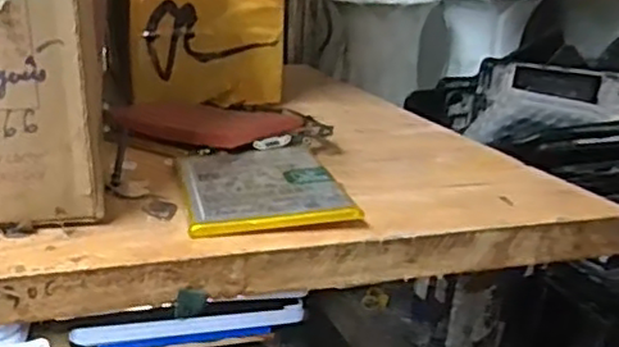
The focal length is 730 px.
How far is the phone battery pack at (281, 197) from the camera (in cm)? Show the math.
Endpoints: (188, 229), (362, 212)
Physical span ~ 7.5 cm
Apparent span = sqrt((362 - 188)**2 + (229 - 212)**2) = 175 px
Depth = focal length * physical span / apparent span = 730 * 7.5 / 175 = 31.3 cm
